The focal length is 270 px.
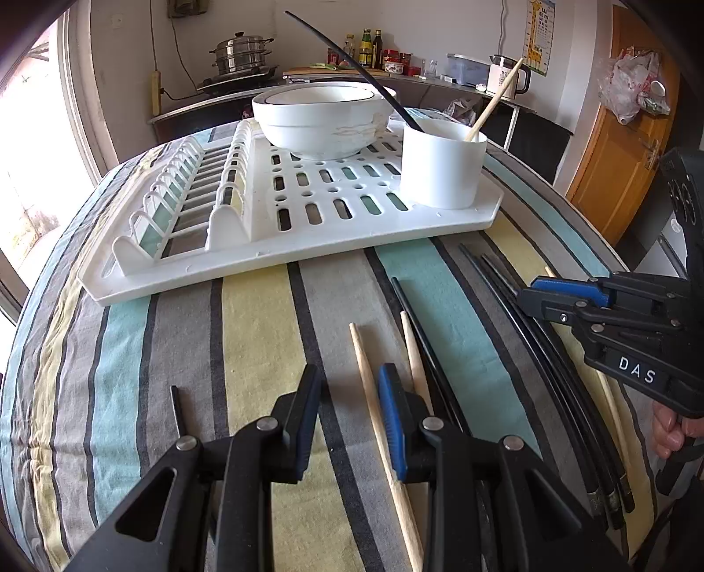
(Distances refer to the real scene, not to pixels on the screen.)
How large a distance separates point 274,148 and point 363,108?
0.145 m

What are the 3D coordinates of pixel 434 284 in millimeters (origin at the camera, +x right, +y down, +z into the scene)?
(55, -11, 165)

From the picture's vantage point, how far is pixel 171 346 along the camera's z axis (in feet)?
0.440

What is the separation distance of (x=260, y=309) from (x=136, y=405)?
0.097m

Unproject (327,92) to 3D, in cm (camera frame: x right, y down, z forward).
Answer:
(-2.5, -25.8, 25.8)

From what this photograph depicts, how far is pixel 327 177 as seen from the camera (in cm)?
23.9

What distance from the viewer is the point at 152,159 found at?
33.3 centimetres

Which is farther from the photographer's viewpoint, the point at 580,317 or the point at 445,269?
the point at 445,269

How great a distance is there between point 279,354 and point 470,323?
0.359 ft

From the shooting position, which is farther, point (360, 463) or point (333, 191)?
point (333, 191)

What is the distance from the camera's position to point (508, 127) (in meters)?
1.064

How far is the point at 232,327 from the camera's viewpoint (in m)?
0.144

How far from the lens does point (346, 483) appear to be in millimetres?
98

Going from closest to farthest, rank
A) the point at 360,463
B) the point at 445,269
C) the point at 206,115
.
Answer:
the point at 360,463, the point at 445,269, the point at 206,115

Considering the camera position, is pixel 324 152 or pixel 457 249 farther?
pixel 324 152

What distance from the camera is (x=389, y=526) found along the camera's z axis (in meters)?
0.085

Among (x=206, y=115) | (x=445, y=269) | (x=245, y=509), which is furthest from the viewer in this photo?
(x=206, y=115)

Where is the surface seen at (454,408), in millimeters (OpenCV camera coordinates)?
(52, 52, 117)

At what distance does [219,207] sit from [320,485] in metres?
0.162

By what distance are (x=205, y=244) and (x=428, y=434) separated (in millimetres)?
174

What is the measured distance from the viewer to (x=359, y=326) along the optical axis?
147mm

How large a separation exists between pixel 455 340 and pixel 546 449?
86 millimetres

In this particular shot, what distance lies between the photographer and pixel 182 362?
0.129m
